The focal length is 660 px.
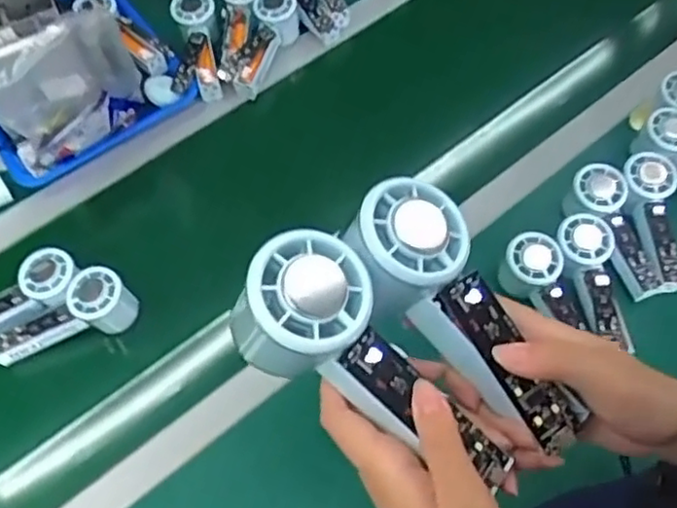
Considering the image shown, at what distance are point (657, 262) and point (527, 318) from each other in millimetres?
450

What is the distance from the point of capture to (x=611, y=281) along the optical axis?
27.18 inches

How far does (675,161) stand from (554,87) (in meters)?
0.801

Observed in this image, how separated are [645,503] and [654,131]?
53.1cm

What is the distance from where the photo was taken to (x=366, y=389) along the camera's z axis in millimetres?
306

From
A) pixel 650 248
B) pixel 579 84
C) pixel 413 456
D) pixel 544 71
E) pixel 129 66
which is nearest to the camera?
pixel 413 456

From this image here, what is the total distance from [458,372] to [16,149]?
683 millimetres

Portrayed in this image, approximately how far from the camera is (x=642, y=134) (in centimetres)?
78.5

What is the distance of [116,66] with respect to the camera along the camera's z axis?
0.798 meters

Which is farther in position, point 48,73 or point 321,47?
point 321,47

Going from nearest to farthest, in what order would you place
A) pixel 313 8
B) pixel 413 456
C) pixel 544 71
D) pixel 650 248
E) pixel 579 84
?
1. pixel 413 456
2. pixel 650 248
3. pixel 313 8
4. pixel 579 84
5. pixel 544 71

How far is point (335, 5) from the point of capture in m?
0.898

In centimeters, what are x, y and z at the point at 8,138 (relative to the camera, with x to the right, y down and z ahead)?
(-40.0, -14.0, 80.5)

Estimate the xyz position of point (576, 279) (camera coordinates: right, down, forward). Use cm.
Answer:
(25.3, 2.7, 70.0)

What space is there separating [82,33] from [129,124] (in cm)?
11.4

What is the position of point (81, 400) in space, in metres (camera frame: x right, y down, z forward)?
(-0.406, 0.231, 1.047)

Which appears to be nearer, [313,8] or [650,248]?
[650,248]

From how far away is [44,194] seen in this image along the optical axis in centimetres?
75.8

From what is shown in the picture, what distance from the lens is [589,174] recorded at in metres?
0.734

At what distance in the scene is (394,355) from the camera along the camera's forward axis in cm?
30.9

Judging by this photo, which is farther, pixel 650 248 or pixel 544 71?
pixel 544 71

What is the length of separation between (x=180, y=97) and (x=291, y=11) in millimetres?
192

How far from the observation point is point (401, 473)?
0.973 ft
